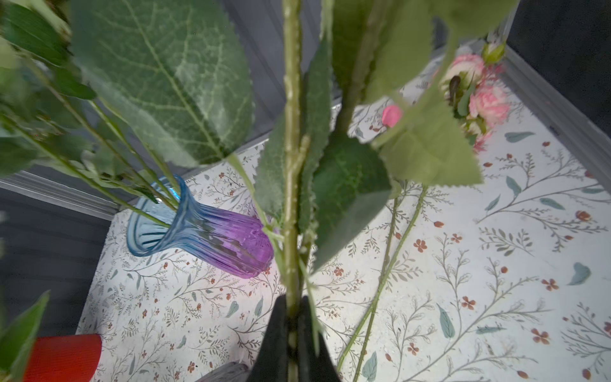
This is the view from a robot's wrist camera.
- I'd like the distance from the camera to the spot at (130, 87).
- ~6.3cm
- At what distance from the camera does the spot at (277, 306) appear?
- ~7.9cm
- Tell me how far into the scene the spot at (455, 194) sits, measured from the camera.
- ~32.0cm
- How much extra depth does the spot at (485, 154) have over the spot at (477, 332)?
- ~7.1cm
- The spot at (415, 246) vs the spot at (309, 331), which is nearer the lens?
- the spot at (309, 331)
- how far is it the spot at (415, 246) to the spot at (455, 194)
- ~9.5cm
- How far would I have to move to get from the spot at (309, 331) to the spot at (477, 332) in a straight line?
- ~30.3cm
